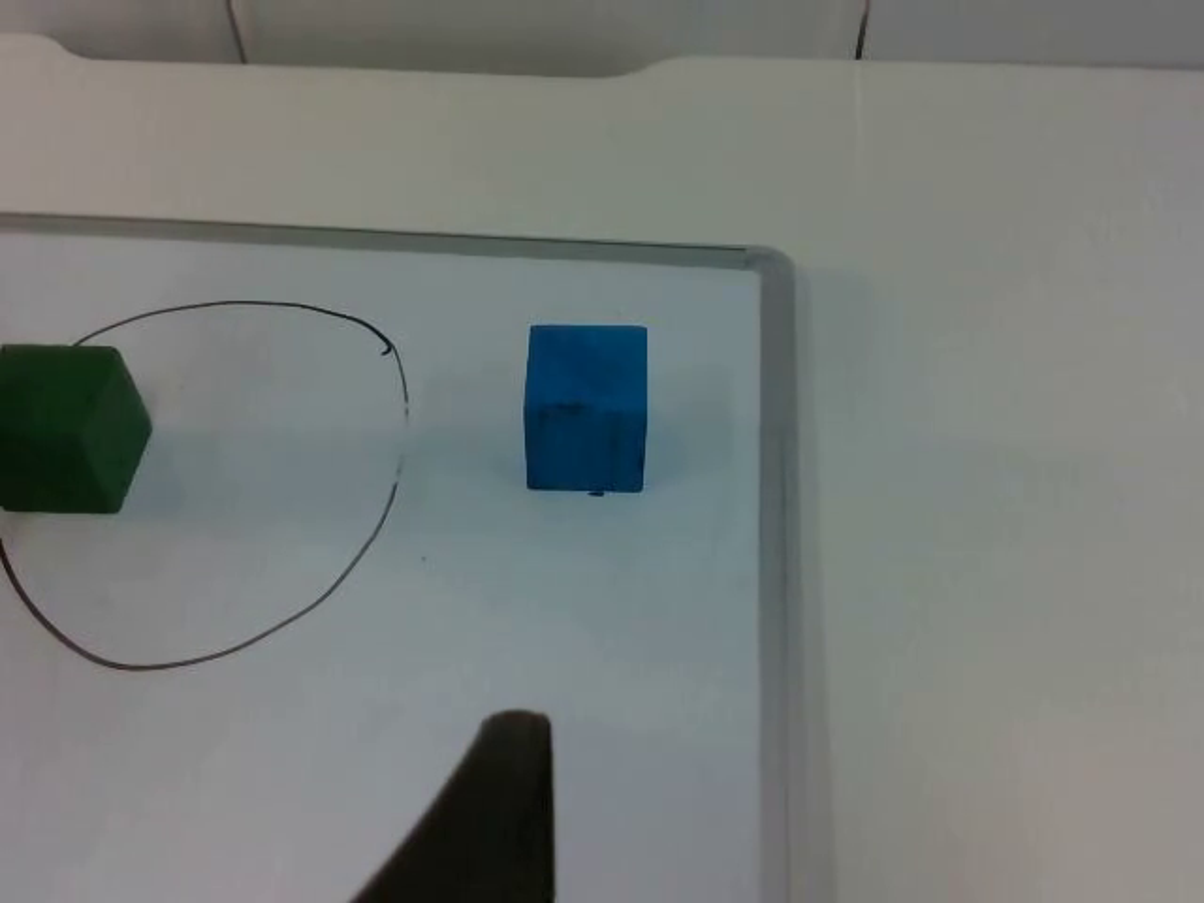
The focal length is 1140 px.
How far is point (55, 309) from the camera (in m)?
0.567
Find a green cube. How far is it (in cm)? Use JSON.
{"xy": [74, 426], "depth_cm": 44.2}
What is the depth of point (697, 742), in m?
0.406
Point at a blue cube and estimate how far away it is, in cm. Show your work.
Location: (586, 407)
Opposite edges: (585, 326), (585, 491)
Size in pixels = 491 - 326 = 165 px
Real size ≈ 6.9 cm
Depth = focal length × real size / size in pixels = 1140 × 6.9 / 165 = 47.7 cm
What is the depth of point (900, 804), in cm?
39.3
